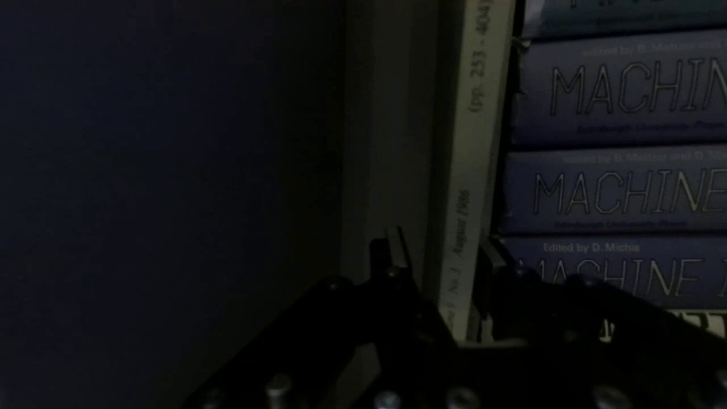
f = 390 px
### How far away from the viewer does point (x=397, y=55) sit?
31.7 cm

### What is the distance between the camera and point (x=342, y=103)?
32.4 cm

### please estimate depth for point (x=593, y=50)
15.4 cm

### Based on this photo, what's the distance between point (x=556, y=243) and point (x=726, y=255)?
6.9 cm

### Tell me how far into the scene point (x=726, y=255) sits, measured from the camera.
16.8 cm

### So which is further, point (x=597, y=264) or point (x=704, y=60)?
point (x=597, y=264)

